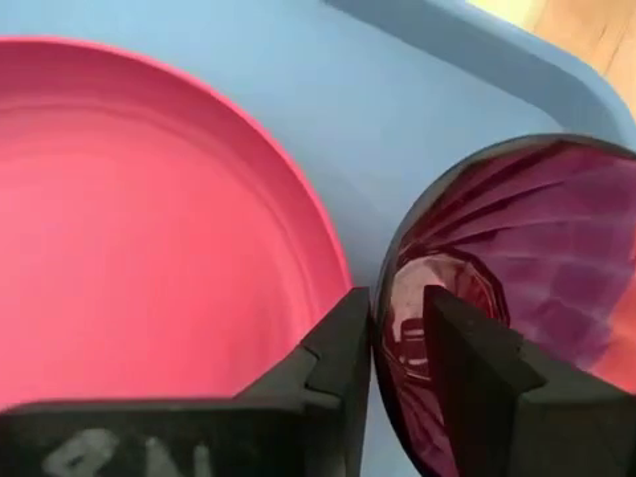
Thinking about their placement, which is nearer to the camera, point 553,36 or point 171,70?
point 171,70

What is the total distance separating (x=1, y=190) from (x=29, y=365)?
0.08m

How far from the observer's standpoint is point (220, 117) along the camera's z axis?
0.600ft

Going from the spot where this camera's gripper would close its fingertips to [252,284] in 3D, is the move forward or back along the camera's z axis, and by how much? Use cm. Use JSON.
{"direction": "forward", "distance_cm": 8.5}

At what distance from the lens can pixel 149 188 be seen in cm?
19.8

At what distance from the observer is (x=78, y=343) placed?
19.3 centimetres

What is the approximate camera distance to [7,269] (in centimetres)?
19.7

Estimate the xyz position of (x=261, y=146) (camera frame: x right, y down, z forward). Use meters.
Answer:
(-0.022, -0.037, 0.178)

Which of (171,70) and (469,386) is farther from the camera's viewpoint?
(171,70)

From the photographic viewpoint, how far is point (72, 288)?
196 millimetres

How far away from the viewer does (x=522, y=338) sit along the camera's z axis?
2.99 inches

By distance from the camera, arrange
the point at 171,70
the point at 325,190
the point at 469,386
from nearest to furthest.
the point at 469,386 < the point at 171,70 < the point at 325,190

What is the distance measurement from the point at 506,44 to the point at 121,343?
23.0 cm

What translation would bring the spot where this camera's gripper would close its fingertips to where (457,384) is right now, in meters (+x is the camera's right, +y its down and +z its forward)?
(0.007, 0.010, -0.024)

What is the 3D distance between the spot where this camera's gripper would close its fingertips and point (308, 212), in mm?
78

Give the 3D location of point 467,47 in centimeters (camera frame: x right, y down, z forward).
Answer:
(7.8, -10.0, 21.8)

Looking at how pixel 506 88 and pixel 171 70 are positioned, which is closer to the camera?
pixel 171 70

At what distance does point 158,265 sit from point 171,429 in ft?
0.56

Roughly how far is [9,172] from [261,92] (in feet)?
0.39

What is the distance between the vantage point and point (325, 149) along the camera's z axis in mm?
214

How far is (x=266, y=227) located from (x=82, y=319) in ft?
0.29

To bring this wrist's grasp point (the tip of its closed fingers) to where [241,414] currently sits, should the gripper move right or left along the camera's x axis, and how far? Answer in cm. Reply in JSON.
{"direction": "left", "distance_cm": 2.7}

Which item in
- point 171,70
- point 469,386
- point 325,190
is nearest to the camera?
point 469,386

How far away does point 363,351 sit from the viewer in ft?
0.29

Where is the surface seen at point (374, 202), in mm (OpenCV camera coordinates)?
(28, -18, 210)

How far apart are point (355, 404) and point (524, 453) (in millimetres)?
31

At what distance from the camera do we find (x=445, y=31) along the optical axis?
0.22 meters
